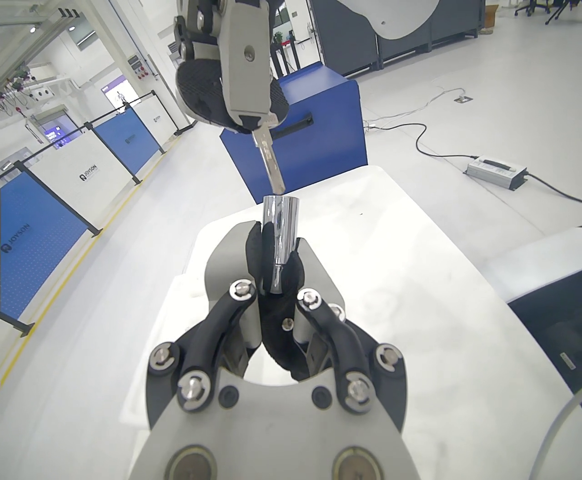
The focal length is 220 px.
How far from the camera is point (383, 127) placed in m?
2.103

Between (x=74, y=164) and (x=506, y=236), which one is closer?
(x=506, y=236)

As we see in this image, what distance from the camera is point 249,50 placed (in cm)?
9.7

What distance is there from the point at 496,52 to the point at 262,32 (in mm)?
4313

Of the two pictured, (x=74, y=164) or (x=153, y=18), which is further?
(x=153, y=18)

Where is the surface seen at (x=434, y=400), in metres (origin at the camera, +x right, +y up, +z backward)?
(0.186, -0.186, -0.243)

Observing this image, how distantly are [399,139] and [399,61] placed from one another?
2.744 metres

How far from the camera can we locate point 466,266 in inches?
13.23

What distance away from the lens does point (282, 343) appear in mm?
106

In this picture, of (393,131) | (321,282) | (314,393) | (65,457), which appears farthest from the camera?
(393,131)

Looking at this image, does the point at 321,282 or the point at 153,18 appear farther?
the point at 153,18

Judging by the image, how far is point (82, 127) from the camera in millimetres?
3255

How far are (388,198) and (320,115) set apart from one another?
30.3 centimetres

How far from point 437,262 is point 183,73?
1.390ft

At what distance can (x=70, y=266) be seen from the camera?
2538mm

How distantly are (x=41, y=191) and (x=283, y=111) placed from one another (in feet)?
12.255

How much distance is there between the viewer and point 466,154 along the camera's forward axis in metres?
1.416

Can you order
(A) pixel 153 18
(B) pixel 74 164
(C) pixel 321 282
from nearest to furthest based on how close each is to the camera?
(C) pixel 321 282, (B) pixel 74 164, (A) pixel 153 18

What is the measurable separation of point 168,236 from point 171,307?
1834mm

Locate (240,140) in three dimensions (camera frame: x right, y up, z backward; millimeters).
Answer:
(-113, 310, -646)

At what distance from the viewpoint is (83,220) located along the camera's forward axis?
111.92 inches

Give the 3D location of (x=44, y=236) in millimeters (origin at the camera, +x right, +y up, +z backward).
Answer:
(-2734, 90, -2357)

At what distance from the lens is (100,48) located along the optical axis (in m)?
4.225
